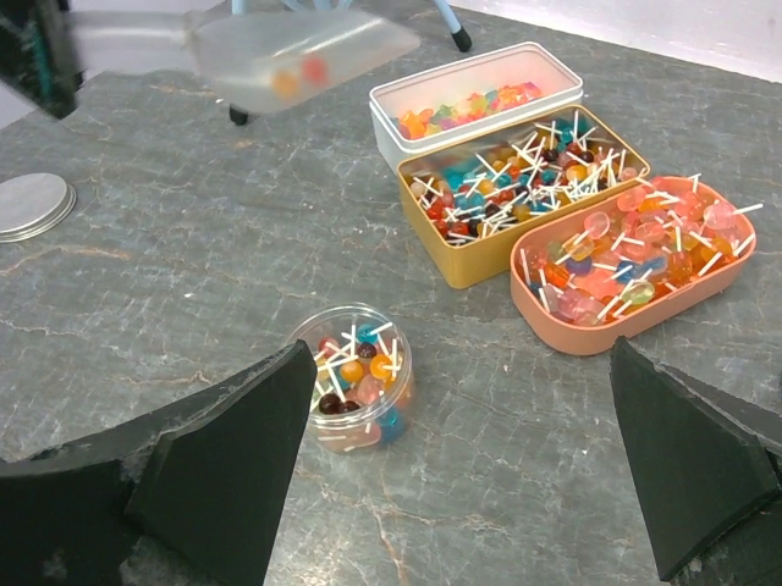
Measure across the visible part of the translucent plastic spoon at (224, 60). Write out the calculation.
Physical span ≈ 15.6 cm
Edge pixels: (79, 59), (385, 62)
Span in pixels = √((385 - 79)² + (62 - 59)²) = 306 px
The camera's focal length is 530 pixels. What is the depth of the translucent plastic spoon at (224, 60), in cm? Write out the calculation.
Distance = focal length · physical span / span in pixels = 530 · 15.6 / 306 = 27.0 cm
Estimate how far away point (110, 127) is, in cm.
58.3
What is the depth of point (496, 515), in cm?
32.3
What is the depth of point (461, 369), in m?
0.386
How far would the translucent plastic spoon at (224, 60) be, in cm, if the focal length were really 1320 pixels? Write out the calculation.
Distance = focal length · physical span / span in pixels = 1320 · 15.6 / 306 = 67.3 cm
